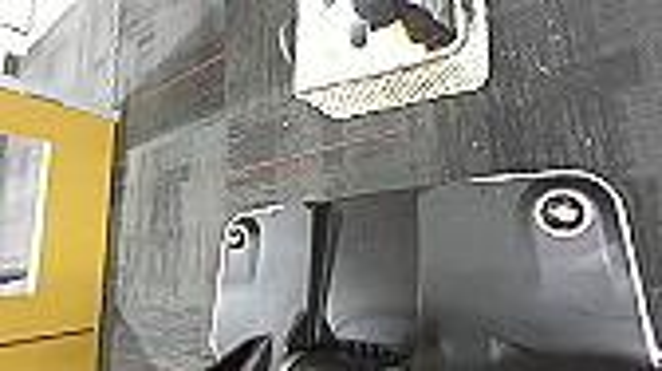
The point at (x=498, y=167) sits 2.3 ft from the camera.
The point at (x=132, y=140) sits 5.0 ft from the camera.
The point at (x=76, y=211) sits 4.7 ft from the camera.
The point at (x=25, y=337) sits 4.1 ft from the camera.
The point at (x=155, y=140) sits 4.7 ft from the camera.
The point at (x=49, y=242) sits 4.4 ft from the camera.
The image puts the point at (x=510, y=53) at a depth of 2.4 ft.
